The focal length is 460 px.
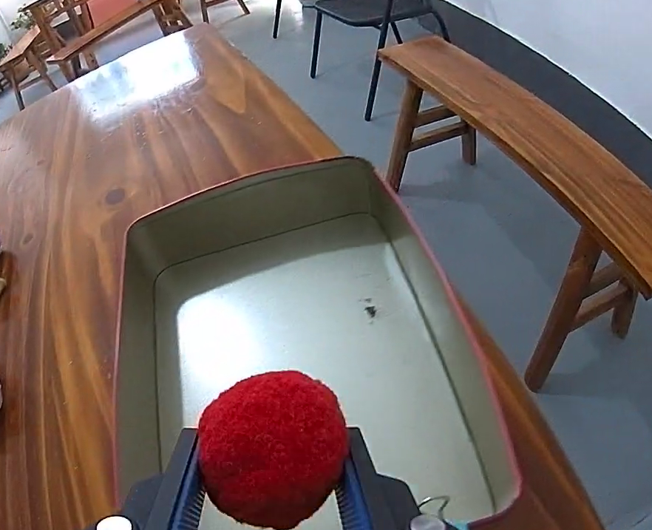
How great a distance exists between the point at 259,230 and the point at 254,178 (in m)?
0.045

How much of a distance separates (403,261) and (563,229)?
1.209 metres

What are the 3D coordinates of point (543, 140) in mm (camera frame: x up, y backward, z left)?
(269, -853, -459)

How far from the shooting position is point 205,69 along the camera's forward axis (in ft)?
1.912

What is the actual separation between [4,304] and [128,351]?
0.686 feet

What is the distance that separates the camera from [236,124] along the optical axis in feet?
1.505

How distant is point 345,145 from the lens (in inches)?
65.59

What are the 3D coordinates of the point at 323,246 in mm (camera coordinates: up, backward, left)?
(13, -321, 2)

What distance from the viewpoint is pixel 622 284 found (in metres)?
0.886

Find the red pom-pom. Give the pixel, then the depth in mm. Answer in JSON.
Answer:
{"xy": [273, 457], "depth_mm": 92}

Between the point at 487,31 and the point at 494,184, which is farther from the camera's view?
the point at 487,31

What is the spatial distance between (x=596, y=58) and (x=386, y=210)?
1.479m

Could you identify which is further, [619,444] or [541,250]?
[541,250]

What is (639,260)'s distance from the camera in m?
0.634

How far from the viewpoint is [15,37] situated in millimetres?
3292

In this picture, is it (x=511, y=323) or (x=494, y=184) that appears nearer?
(x=511, y=323)

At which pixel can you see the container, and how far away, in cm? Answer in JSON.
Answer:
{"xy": [455, 369], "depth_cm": 22.7}

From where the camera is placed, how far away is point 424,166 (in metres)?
1.530

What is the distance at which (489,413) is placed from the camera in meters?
0.185
